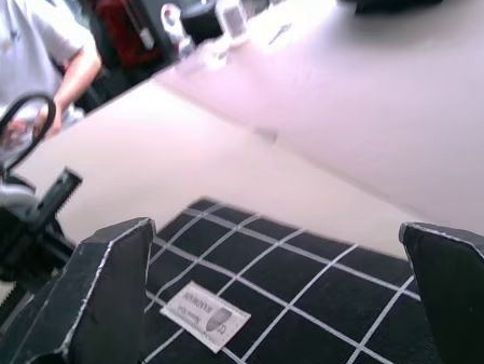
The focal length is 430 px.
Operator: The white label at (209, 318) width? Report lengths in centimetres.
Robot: 2.6
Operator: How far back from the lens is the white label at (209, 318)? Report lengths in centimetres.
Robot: 24.8
